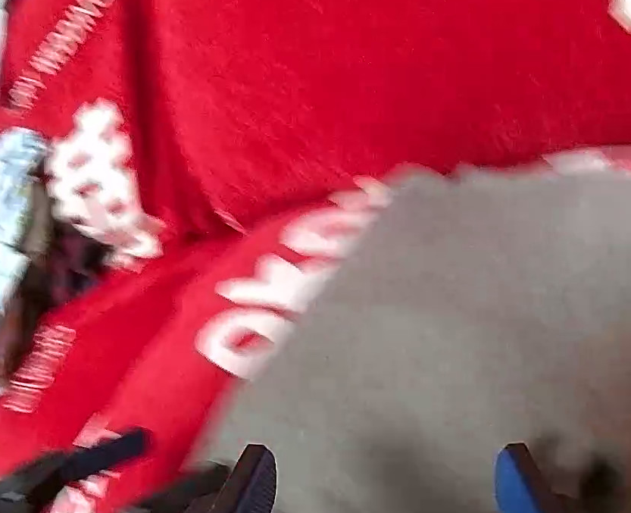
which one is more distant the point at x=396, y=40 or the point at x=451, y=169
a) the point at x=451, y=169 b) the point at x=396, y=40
a) the point at x=451, y=169
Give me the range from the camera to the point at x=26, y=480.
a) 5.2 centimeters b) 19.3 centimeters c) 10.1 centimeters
b) 19.3 centimeters
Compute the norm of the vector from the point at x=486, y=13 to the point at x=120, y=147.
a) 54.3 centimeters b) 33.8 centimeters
a) 54.3 centimeters
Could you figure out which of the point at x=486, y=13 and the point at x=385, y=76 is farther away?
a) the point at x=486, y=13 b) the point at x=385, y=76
b) the point at x=385, y=76
